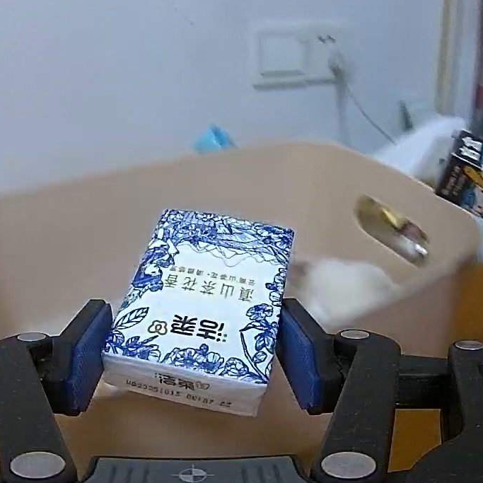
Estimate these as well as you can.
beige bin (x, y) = 338,182
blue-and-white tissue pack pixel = 200,310
